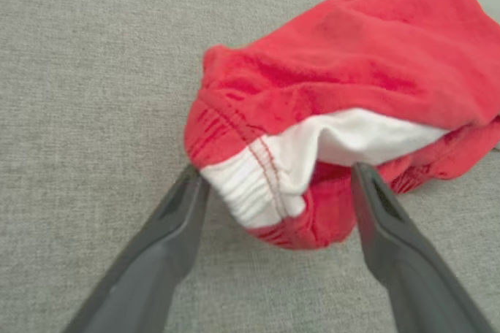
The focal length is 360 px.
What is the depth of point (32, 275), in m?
0.12
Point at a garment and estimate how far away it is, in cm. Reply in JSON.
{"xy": [390, 82], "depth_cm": 14.1}
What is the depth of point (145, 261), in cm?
7.1
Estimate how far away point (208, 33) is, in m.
0.21
